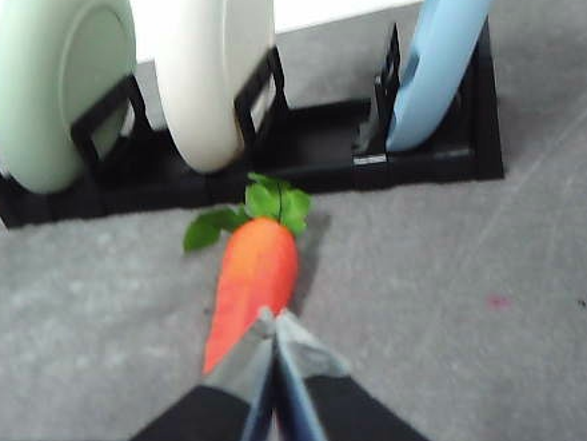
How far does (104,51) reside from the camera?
46.9cm

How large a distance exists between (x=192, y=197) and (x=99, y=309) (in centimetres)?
11.3

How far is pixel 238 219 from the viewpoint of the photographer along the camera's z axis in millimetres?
373

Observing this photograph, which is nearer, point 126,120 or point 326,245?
point 326,245

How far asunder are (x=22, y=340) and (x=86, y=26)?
0.224 meters

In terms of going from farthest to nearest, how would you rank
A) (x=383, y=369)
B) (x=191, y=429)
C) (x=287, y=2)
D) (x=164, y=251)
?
(x=287, y=2) → (x=164, y=251) → (x=383, y=369) → (x=191, y=429)

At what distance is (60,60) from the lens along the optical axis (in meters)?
0.409

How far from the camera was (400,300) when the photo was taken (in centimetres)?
31.7

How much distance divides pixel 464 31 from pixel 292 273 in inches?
6.13

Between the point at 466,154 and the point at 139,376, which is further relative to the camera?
the point at 466,154

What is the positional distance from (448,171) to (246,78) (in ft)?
0.509

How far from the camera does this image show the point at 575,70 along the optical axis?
476 mm

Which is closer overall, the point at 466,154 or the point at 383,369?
the point at 383,369

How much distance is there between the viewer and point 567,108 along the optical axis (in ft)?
1.412

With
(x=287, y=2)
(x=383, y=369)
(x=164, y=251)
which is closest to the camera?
(x=383, y=369)

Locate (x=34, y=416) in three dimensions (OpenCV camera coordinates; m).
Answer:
(-0.136, 0.103, 0.315)

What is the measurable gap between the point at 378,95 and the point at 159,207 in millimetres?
187

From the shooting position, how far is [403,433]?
0.084 metres

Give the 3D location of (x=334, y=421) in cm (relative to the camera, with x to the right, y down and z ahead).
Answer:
(0.6, 2.9, 8.7)

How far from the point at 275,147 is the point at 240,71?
0.282 ft

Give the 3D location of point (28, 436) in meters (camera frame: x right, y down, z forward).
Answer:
(-0.134, 0.109, 0.305)

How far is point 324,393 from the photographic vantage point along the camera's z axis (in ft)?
0.312

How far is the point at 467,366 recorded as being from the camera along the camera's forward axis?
271 mm
